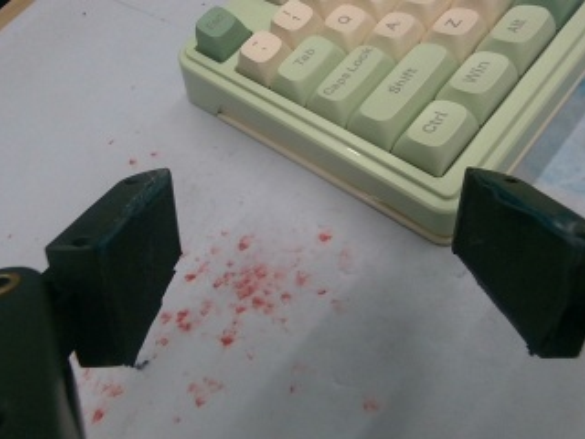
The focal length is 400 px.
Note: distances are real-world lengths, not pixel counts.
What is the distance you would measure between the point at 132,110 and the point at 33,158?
0.063 meters

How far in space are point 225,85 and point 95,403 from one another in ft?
0.424

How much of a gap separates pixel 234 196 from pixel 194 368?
0.069 metres

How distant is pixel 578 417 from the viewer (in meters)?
0.100

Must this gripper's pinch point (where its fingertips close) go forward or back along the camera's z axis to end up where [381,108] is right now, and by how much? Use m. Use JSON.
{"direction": "forward", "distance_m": 0.021}

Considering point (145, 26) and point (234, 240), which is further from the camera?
point (145, 26)

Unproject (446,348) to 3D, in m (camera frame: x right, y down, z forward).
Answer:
(0.046, 0.038, 0.117)

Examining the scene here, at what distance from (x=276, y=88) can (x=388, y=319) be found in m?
0.093

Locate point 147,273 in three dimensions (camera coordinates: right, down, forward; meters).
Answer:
(-0.032, 0.012, 0.089)

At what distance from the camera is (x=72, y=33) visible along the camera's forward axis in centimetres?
28.0

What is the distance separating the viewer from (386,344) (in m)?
0.123

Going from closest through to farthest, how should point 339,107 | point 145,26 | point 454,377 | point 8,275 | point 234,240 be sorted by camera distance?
1. point 8,275
2. point 454,377
3. point 339,107
4. point 234,240
5. point 145,26

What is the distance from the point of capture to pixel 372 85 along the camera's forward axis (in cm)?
13.8

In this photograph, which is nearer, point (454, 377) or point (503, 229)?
point (503, 229)

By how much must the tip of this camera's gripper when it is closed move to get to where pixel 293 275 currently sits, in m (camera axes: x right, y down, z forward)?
(-0.005, 0.025, 0.035)

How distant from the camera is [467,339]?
0.383ft

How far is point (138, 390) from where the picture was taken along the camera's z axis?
0.139 m

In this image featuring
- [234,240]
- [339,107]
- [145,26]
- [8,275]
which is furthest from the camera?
[145,26]

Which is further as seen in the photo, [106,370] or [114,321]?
[106,370]

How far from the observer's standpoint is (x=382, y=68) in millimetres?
139

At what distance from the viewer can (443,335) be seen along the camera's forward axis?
0.119 metres

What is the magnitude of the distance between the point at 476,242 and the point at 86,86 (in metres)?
0.240

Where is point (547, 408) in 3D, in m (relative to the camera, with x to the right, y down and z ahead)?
(0.067, 0.050, 0.103)

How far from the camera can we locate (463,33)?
13.3 centimetres

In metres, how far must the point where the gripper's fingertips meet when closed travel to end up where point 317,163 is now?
0.049

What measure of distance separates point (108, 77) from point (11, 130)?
68mm

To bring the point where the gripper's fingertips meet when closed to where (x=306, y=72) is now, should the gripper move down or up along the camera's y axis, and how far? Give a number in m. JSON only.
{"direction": "up", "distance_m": 0.049}
